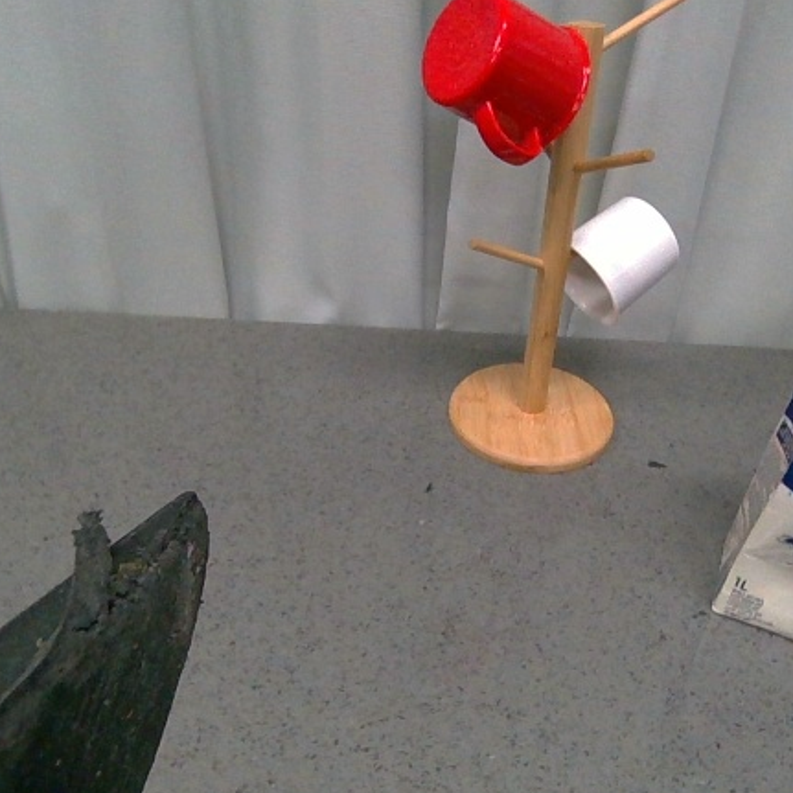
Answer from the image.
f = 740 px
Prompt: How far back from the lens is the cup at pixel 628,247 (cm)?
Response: 50.5 cm

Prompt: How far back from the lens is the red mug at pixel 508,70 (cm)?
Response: 38.2 cm

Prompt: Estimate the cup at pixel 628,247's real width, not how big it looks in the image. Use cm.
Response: 6.2 cm

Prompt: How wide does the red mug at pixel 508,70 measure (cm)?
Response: 9.2 cm

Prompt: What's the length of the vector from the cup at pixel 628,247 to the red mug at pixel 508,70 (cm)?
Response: 16.9 cm

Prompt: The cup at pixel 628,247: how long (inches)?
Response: 3.6 in

